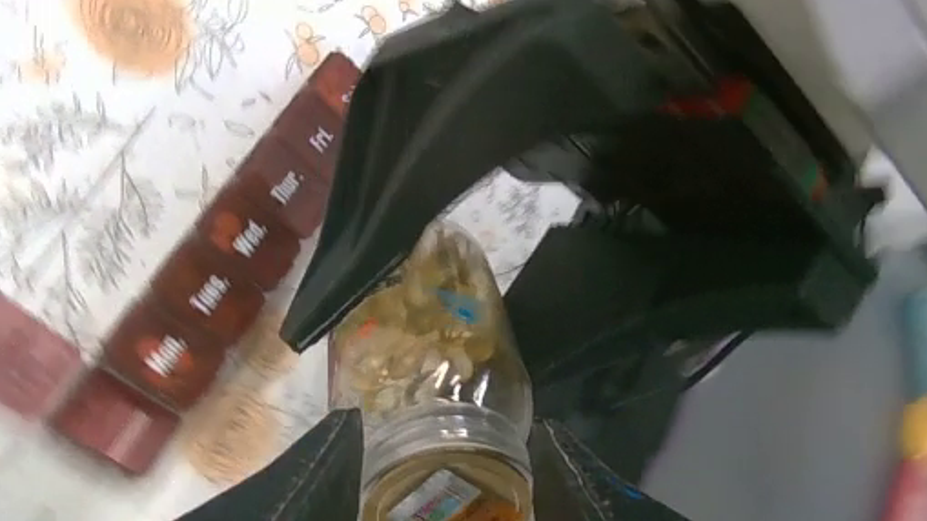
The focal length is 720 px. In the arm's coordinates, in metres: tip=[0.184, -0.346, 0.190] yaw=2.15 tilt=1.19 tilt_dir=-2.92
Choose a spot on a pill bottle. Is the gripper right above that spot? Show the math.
Pill bottle: at (432, 370)
Spot straight below the gripper: (445, 431)
Offset right in the picture ≈ 0.002 m
Offset up in the picture ≈ 0.014 m
Picture right, in the arm's axes = (cos(yaw), sin(yaw)) = (cos(2.15), sin(2.15)) = (-0.547, 0.837)
Picture up, in the arm's axes = (-sin(yaw), cos(yaw)) = (-0.837, -0.547)
Move = offset right × picture right + offset up × picture up = 0.002 × (-0.547, 0.837) + 0.014 × (-0.837, -0.547) = (-0.013, -0.006) m
Goal = tip + move = (0.184, -0.346) + (-0.013, -0.006) = (0.171, -0.352) m
Distance to move = √((-0.013)² + (-0.006)²) = 0.014 m
Lined up (within 0.02 m)? 0.014 < 0.02, so yes
